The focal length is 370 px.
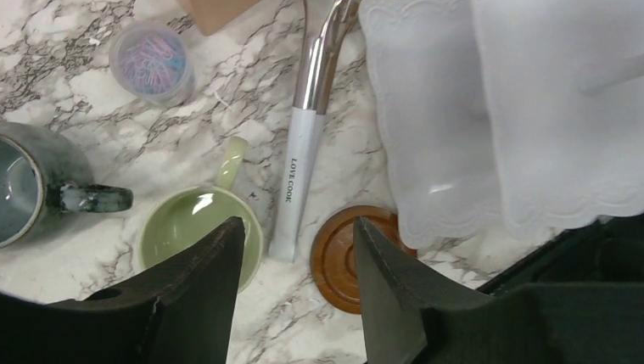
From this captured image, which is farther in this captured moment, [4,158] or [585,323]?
[4,158]

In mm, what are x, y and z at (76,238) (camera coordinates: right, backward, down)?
(-220, -323, 50)

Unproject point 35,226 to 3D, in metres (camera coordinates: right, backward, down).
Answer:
(-0.194, -0.243, 0.030)

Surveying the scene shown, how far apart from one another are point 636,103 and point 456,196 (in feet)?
0.535

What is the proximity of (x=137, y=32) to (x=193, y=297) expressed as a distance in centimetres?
26.2

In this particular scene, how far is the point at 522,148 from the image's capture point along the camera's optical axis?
0.244 m

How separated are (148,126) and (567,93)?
338mm

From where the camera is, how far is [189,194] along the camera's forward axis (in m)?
0.279

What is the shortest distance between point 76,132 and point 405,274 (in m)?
0.337

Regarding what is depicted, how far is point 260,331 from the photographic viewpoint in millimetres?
362

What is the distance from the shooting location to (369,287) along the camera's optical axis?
0.356 feet

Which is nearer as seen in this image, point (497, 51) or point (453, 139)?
point (497, 51)

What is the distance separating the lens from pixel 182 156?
0.337 metres

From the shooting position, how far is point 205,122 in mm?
340

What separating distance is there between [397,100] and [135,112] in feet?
0.811

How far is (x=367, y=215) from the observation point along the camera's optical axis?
36.6 cm

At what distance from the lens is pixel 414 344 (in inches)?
2.45

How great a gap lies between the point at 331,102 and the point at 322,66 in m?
0.044

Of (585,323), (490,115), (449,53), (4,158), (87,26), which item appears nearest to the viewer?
(585,323)

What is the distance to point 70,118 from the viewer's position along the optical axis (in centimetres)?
31.7

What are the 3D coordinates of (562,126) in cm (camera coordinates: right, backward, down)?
(16.8, -25.7, -3.9)

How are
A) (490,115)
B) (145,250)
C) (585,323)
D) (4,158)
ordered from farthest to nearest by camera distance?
(4,158) → (145,250) → (490,115) → (585,323)

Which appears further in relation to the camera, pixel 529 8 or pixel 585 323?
pixel 529 8
